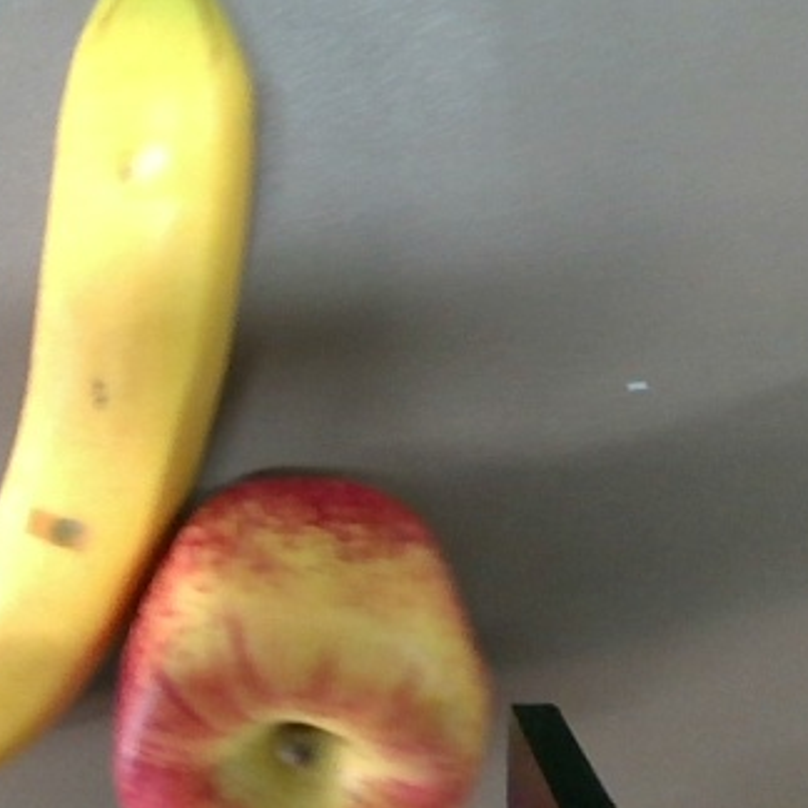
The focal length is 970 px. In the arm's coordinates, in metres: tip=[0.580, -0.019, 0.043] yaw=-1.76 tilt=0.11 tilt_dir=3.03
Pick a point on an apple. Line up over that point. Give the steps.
Apple: at (300, 692)
Spot straight below the gripper: (228, 730)
Gap right in the image ≈ 0.012 m
Gap up in the image ≈ 0.012 m
Image right, in the arm's axes = (cos(yaw), sin(yaw)) = (cos(-1.76), sin(-1.76)) = (-0.188, -0.982)
Image up, in the arm's axes = (-sin(yaw), cos(yaw)) = (0.982, -0.188)
Move = gap right × image right + gap up × image up = 0.012 × (-0.188, -0.982) + 0.012 × (0.982, -0.188) = (0.010, -0.014) m
New position = tip + move = (0.580, -0.019) + (0.010, -0.014) = (0.590, -0.033) m
Length of the move = √(0.010² + (-0.014)²) = 0.017 m
Lined up already (within 0.02 m)? 0.017 < 0.02, so yes
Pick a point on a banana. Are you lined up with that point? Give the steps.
Banana: at (83, 430)
Spot straight below the gripper: (228, 730)
Gap right in the image ≈ -0.026 m
Gap up in the image ≈ 0.049 m
Image right, in the arm's axes = (cos(yaw), sin(yaw)) = (cos(-1.76), sin(-1.76)) = (-0.188, -0.982)
Image up, in the arm's axes = (-sin(yaw), cos(yaw)) = (0.982, -0.188)
Move = gap right × image right + gap up × image up = -0.026 × (-0.188, -0.982) + 0.049 × (0.982, -0.188) = (0.053, 0.016) m
New position = tip + move = (0.580, -0.019) + (0.053, 0.016) = (0.633, -0.003) m
Length of the move = √(0.053² + 0.016²) = 0.055 m
Lined up (within 0.02 m)? 0.055 ≥ 0.02, so no
